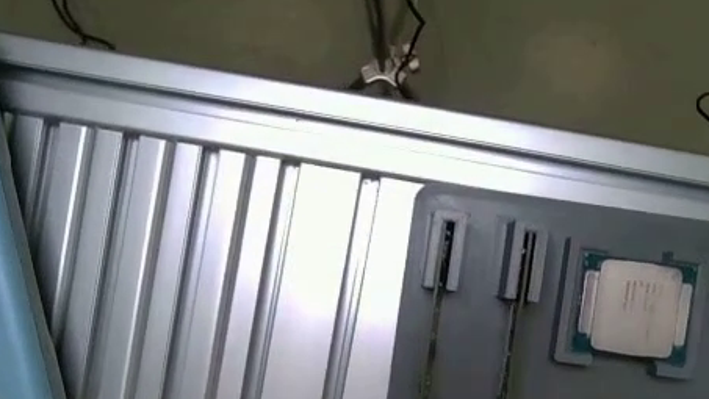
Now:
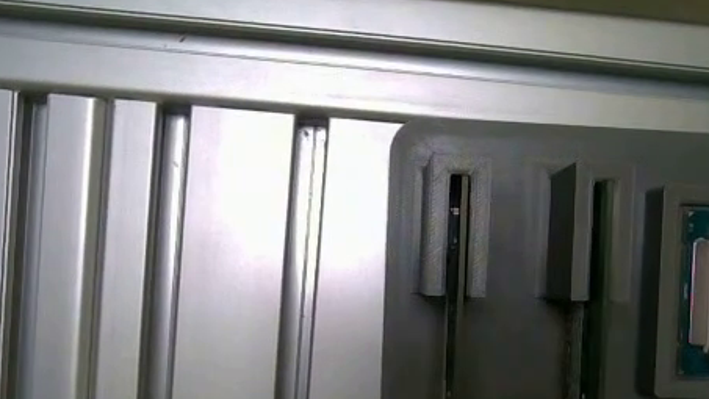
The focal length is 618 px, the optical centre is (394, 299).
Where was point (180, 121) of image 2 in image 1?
[293, 171]
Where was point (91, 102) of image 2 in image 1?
[243, 156]
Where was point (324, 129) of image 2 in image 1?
[377, 182]
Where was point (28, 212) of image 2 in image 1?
[200, 217]
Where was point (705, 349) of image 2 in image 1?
[587, 336]
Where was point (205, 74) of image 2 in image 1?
[310, 145]
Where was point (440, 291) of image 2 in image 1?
[433, 285]
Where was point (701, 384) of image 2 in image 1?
[584, 356]
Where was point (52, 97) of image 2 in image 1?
[221, 151]
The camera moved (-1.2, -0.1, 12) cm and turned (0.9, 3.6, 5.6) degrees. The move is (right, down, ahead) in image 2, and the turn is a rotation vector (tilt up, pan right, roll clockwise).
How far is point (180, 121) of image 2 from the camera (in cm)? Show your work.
Match in image 1: (293, 171)
Lens distortion: small
Corrected for the turn = (293, 171) rotated by (-0.9, -3.6, -5.6) degrees = (241, 192)
Shift in y = 192 - 121 = 71 px
Pixels from centre = 192 - 299 = -107 px
Depth = (focal length * move down - pixels from centre * move ahead) / shift = (618 * (-0.1) - (-107) * 12) / 71 = (-61.8 - (-1284)) / 71 = 1222.2 / 71 = 17.2 cm
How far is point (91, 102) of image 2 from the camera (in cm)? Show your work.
Match in image 1: (243, 156)
Lens distortion: small
Corrected for the turn = (243, 156) rotated by (-0.9, -3.6, -5.6) degrees = (189, 181)
Shift in x = 189 - 91 = 98 px
Pixels from centre = 189 - 394 = -205 px
Depth = (focal length * move right - pixels from centre * move ahead) / shift = (618 * (-1.2) - (-205) * 12) / 98 = (-741.6 - (-2460)) / 98 = 1718.4 / 98 = 17.5 cm
